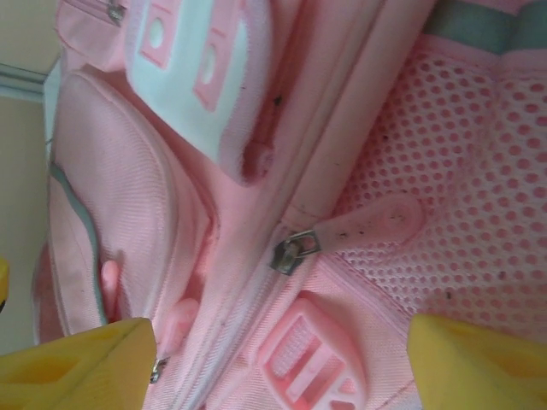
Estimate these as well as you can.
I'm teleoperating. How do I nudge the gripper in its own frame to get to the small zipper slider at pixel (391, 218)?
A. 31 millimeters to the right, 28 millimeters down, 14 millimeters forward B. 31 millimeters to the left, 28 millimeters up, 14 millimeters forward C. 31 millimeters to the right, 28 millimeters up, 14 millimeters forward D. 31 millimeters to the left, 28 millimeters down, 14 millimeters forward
C
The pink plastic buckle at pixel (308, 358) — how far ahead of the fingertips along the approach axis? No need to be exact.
12 millimeters
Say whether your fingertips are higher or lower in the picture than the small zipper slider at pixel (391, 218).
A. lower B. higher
A
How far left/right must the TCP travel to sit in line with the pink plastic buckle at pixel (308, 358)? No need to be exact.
10 millimeters to the right
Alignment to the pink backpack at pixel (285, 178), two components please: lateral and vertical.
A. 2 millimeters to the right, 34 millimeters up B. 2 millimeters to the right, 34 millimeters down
A
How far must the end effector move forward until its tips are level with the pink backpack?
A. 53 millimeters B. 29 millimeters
B
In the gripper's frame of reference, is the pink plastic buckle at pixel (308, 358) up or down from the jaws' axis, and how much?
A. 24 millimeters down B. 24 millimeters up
A
